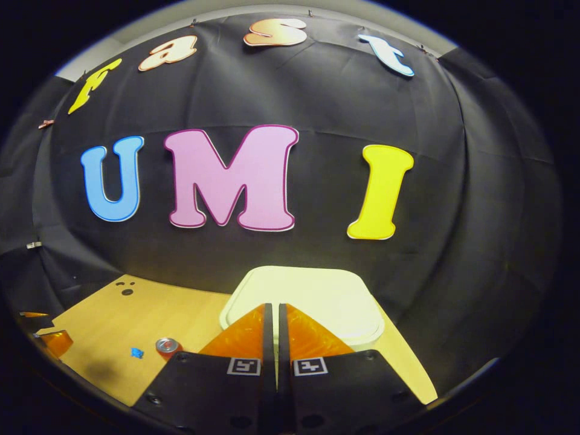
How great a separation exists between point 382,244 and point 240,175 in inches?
17.90

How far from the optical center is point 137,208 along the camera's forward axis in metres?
0.455

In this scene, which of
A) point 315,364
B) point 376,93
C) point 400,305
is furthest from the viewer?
point 400,305

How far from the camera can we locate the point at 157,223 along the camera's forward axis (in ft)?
1.595

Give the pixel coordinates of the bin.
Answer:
(304, 299)

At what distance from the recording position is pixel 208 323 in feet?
1.524

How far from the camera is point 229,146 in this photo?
427 mm

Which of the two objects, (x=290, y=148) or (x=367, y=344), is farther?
(x=290, y=148)

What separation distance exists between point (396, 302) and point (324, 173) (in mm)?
632

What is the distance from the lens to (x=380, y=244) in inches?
21.07

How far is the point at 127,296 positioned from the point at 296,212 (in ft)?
2.416

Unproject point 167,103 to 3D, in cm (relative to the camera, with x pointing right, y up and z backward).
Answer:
(-32.6, 36.7, -36.5)

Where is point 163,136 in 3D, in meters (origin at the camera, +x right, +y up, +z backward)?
(-0.333, 0.252, -0.398)

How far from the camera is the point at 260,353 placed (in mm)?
76

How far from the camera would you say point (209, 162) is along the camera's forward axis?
0.434 m

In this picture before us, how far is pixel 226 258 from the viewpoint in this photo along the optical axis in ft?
1.787

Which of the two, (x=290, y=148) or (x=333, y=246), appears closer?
(x=290, y=148)

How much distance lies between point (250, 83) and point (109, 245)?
0.817 meters
